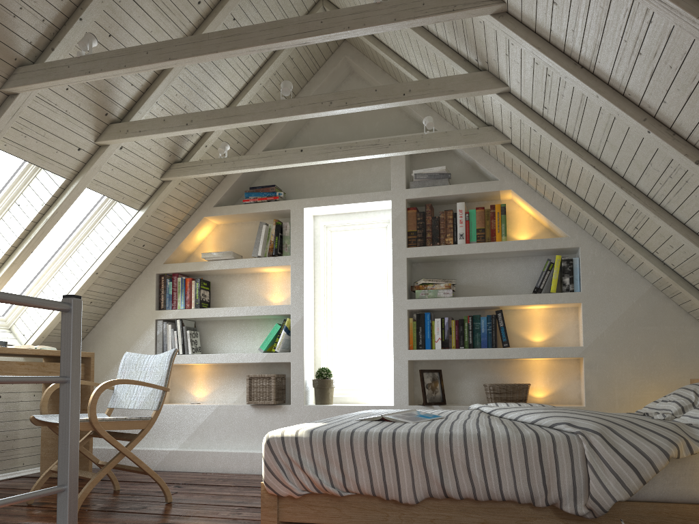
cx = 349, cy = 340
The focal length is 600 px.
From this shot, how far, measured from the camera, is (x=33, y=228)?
330 centimetres

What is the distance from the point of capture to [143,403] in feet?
10.4

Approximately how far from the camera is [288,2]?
341 cm

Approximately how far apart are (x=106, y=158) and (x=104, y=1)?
2.81ft

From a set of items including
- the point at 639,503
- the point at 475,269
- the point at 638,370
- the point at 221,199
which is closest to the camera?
the point at 639,503

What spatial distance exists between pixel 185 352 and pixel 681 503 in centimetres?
331

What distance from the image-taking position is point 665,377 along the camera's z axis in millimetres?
3383

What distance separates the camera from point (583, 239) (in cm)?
355

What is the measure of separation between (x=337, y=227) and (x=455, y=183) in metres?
0.87

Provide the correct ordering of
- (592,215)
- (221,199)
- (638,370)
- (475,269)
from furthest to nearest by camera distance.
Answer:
(221,199), (475,269), (638,370), (592,215)

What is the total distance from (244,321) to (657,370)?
2.68 m

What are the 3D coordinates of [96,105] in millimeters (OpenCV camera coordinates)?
(-1263, -1172, 2999)

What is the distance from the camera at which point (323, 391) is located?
13.0 ft

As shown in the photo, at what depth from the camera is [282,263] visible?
13.3 ft

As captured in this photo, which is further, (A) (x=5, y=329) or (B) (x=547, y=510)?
(A) (x=5, y=329)

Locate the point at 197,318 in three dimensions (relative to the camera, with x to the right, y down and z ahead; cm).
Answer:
(-108, -15, 428)

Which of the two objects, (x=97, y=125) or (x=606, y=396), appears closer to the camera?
(x=97, y=125)

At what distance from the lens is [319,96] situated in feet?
9.28

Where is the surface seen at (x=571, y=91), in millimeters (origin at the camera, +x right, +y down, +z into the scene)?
(812, -908, 2195)

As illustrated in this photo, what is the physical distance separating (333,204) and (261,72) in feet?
2.98

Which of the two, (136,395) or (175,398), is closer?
(136,395)

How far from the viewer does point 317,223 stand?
4.22 m

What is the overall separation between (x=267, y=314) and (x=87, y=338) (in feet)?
4.73
